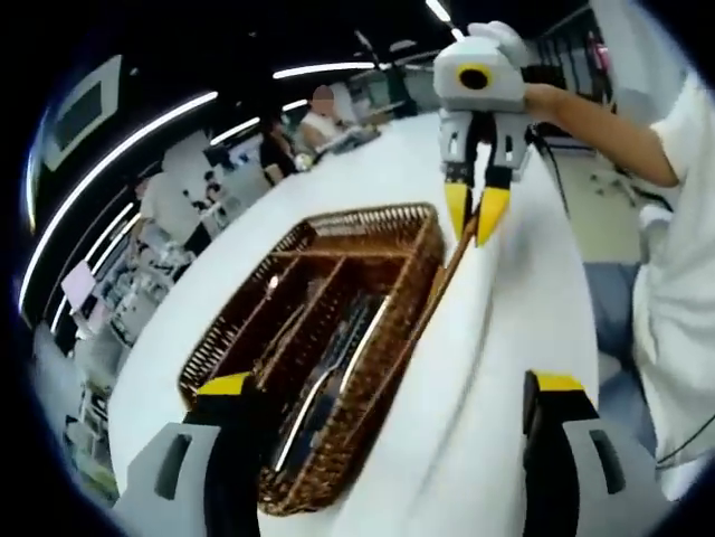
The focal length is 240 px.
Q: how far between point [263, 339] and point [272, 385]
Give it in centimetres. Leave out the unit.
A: 8.9
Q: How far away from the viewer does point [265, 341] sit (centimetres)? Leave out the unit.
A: 27.2
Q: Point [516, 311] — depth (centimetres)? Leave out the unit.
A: 19.3
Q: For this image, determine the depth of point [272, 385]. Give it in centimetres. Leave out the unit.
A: 19.6
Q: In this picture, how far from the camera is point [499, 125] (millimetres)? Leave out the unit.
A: 147
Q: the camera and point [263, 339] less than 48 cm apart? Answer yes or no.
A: Yes
